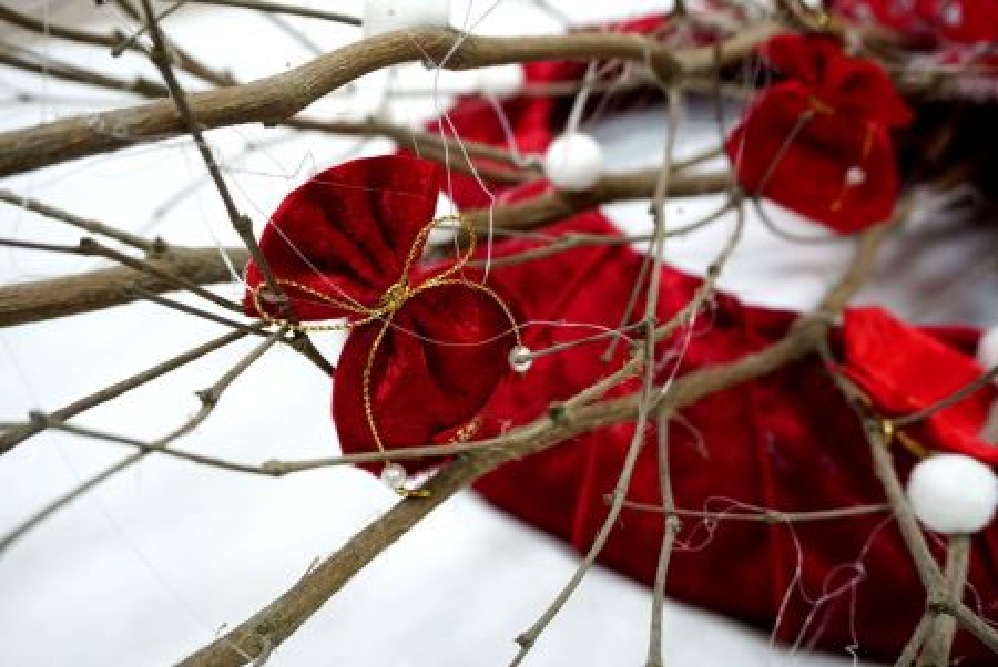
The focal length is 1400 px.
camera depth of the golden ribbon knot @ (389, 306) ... 36.5 centimeters
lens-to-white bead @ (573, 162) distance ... 53.2 centimeters
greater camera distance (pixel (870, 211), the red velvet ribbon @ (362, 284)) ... pixel (870, 211)
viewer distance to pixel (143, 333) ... 57.3 centimeters
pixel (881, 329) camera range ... 50.9 centimeters
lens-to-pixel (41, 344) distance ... 57.7 centimeters
